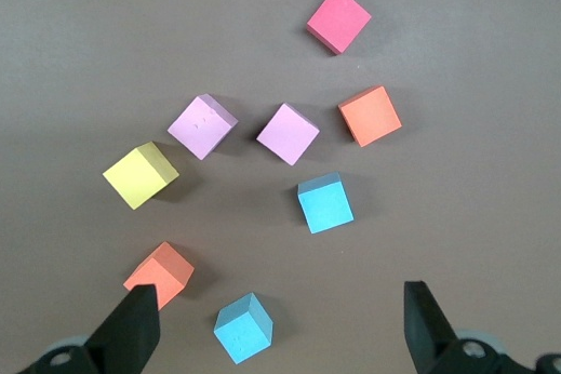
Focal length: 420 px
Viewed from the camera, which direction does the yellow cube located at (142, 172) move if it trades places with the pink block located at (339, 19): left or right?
right

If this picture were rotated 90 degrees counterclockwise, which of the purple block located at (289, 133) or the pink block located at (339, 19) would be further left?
the pink block

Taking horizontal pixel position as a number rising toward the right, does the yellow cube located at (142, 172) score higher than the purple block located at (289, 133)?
no

